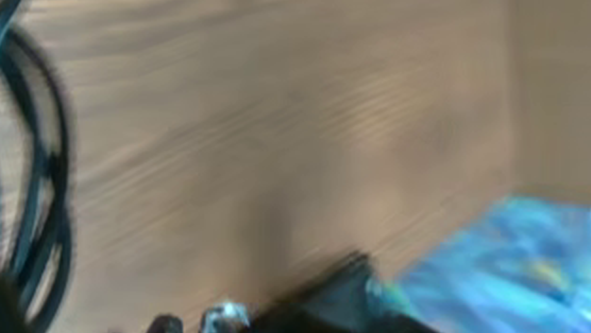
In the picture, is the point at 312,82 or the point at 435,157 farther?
the point at 435,157

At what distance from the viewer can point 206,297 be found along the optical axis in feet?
1.86

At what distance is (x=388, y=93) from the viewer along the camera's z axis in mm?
747

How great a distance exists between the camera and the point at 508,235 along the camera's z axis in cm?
109.9

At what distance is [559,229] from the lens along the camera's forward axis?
1037 millimetres

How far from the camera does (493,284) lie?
1151 millimetres

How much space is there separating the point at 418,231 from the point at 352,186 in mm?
156

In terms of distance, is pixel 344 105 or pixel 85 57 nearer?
pixel 85 57

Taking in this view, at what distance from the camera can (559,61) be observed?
0.93 metres

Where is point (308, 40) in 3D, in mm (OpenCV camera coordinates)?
(12, -130, 636)

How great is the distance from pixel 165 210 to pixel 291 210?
16.0 cm

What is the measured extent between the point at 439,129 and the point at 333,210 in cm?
22.8

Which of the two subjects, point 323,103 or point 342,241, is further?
point 342,241

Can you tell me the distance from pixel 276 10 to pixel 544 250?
0.69m

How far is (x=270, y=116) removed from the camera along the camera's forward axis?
0.61 m

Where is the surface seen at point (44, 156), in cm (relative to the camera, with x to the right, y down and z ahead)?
(-18.6, -0.7, 43.3)

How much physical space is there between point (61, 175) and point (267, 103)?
0.23 meters

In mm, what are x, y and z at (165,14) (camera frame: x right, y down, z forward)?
(-110, -128, 501)

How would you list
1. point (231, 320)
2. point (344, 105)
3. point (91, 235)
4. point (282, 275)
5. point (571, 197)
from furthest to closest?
point (571, 197) → point (344, 105) → point (282, 275) → point (231, 320) → point (91, 235)

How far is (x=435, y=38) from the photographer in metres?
0.81

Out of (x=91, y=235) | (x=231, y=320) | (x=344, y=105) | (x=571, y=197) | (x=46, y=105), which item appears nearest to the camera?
(x=46, y=105)

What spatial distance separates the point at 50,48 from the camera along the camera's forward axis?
1.401ft

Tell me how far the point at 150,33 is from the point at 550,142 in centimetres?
70.1
